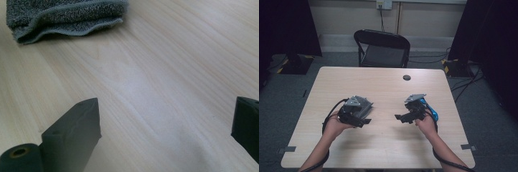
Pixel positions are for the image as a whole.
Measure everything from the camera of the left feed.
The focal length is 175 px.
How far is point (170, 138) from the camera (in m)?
0.154
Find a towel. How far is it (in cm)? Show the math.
Position in the image: (60, 16)
Endpoints: (6, 21), (121, 21)
Size in the image = 121 - 6 = 115 px
True size ≈ 14.0 cm
Distance = focal length × true size / size in the image = 175 × 14.0 / 115 = 21.3 cm
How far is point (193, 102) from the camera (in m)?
0.168
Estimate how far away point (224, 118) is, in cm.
15.9
